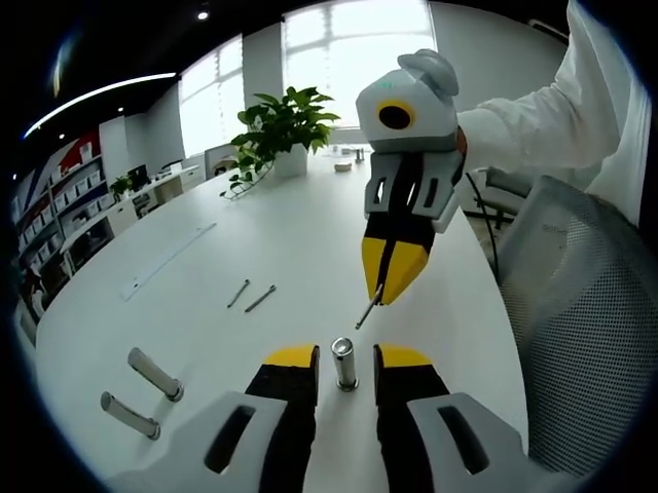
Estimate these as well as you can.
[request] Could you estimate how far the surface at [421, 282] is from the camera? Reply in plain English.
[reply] Seen from the camera, the surface at [421, 282] lies at a depth of 0.260 m.
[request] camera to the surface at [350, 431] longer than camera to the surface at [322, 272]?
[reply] No
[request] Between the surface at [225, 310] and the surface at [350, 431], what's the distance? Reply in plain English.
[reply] The straight-line distance between the surface at [225, 310] and the surface at [350, 431] is 0.197 m.
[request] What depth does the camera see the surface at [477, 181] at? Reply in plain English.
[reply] From the look of it, the surface at [477, 181] is 1.566 m from the camera.
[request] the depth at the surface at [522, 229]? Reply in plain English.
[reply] The surface at [522, 229] appears at a camera distance of 0.226 m.
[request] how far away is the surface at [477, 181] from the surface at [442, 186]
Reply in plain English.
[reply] The straight-line distance between the surface at [442, 186] and the surface at [477, 181] is 1.878 m.
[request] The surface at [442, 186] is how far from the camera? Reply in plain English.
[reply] The distance between the lens and the surface at [442, 186] is 0.144 m.
